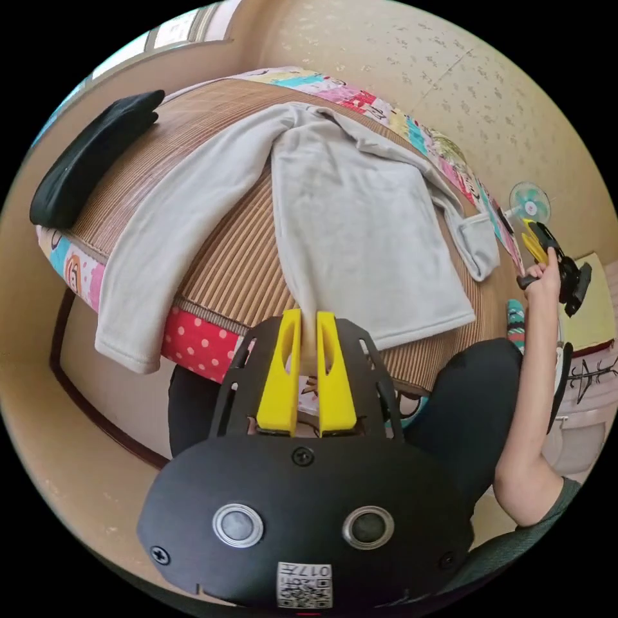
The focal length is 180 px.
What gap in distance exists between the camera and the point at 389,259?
0.237m

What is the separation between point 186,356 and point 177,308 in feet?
0.184

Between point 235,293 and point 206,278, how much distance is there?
0.040 metres

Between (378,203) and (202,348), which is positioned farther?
(378,203)

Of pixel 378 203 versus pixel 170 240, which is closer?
pixel 170 240

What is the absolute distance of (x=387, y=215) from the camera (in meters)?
0.252

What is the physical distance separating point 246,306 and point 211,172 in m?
0.228

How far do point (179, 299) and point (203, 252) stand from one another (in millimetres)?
62

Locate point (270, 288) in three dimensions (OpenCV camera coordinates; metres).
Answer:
(-0.046, -0.030, 0.200)

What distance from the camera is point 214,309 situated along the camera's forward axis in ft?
0.580

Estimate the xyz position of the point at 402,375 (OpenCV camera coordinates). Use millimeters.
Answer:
(130, 86, 234)

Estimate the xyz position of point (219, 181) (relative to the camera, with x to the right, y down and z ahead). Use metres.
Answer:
(-0.135, -0.195, 0.202)

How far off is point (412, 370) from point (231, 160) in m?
0.431

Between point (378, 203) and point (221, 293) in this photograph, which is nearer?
point (221, 293)

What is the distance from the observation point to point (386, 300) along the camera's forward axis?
22.5 cm

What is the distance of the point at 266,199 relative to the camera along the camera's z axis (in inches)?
8.77

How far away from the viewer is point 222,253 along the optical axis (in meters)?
0.192

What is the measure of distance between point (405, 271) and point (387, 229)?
7.1cm

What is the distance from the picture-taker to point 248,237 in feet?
0.670

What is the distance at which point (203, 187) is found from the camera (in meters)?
0.197

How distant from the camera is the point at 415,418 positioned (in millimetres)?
239
